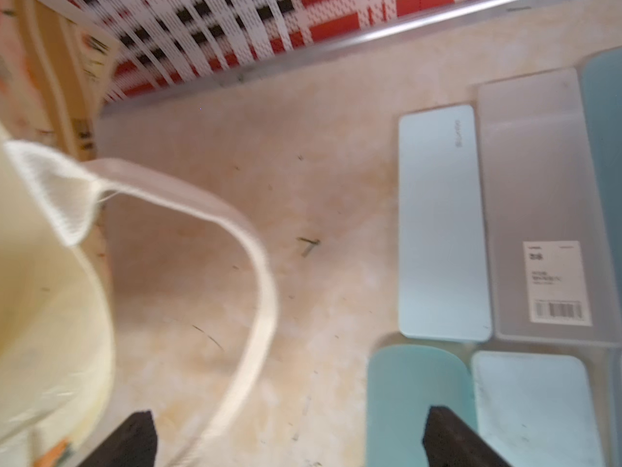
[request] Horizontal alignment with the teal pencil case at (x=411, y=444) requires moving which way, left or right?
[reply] For the teal pencil case at (x=411, y=444), it's right.
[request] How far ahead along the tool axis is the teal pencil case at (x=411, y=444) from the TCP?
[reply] Roughly 98 mm ahead of the tips.
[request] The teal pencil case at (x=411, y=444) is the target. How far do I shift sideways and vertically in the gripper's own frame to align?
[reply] You'd move 93 mm to the right and 142 mm down.
